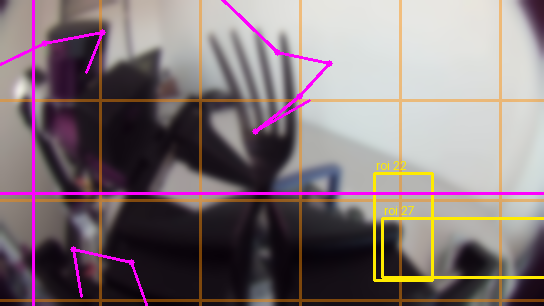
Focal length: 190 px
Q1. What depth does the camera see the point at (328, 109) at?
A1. From the lens, the point at (328, 109) is about 75.6 cm away.

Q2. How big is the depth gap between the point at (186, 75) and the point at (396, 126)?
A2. Taking the point at (396, 126) as the reference, the point at (186, 75) is farther away by 44.5 cm.

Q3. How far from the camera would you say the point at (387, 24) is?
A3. The estimated depth of the point at (387, 24) from the camera is 47.8 cm.

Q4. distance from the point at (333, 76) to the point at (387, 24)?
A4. The distance separating the point at (333, 76) and the point at (387, 24) is roughly 31.2 cm.

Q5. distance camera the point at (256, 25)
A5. The distance from the camera to the point at (256, 25) is 72.2 cm.

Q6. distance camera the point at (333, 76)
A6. Seen from the camera, the point at (333, 76) lies at a depth of 70.2 cm.

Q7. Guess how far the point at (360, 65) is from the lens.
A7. Along the camera's viewing axis, the point at (360, 65) is 61.6 cm out.

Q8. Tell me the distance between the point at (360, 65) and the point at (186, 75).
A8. distance from the point at (360, 65) to the point at (186, 75) is roughly 93.8 cm

